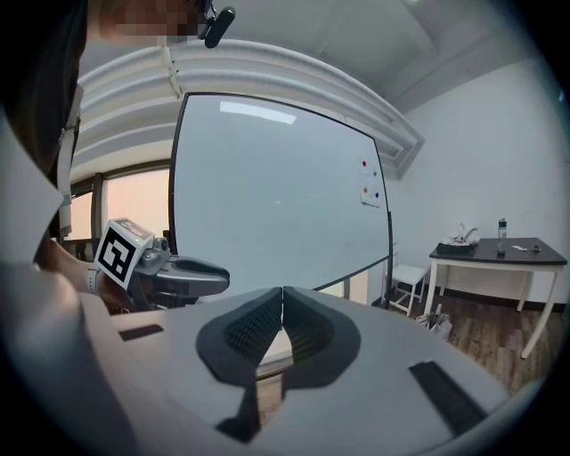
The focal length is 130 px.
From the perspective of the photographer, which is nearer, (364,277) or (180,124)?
(180,124)

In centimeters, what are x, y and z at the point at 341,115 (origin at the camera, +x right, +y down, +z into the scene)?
(48.6, -95.1, 92.8)

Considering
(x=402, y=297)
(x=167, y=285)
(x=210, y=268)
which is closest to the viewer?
(x=167, y=285)

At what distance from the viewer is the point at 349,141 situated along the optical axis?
70.1 centimetres

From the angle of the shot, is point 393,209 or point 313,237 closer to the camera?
point 313,237

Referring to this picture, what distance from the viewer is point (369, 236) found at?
727mm

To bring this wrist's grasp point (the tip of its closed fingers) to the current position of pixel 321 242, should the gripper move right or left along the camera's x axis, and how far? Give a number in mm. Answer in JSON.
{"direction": "right", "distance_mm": 164}

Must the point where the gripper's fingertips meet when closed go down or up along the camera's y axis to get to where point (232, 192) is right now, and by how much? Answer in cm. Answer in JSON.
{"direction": "up", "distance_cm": 16.3}

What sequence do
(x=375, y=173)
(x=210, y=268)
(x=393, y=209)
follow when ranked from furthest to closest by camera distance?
(x=393, y=209)
(x=375, y=173)
(x=210, y=268)

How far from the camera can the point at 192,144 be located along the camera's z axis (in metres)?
0.380

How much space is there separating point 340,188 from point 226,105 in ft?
2.131

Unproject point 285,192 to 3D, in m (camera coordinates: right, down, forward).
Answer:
(0.000, -0.126, 0.520)

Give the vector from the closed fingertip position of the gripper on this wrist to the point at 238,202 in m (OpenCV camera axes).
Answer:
(-0.156, -0.130, 0.341)

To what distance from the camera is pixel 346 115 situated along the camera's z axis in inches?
35.99

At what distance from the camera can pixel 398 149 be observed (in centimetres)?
142.3

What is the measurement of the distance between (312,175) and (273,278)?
0.465m

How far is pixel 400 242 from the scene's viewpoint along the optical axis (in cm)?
155.8

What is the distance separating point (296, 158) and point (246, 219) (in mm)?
338

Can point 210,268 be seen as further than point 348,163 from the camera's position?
No

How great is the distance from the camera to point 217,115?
412mm

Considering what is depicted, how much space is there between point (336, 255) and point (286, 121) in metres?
0.673

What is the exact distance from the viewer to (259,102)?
482 mm

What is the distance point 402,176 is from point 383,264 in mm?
1278

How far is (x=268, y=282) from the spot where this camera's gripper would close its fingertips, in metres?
0.412

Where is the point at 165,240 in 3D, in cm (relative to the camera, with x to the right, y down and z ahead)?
(-19.6, 2.5, 17.6)

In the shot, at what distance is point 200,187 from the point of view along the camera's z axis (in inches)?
15.59

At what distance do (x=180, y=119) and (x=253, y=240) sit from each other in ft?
1.808
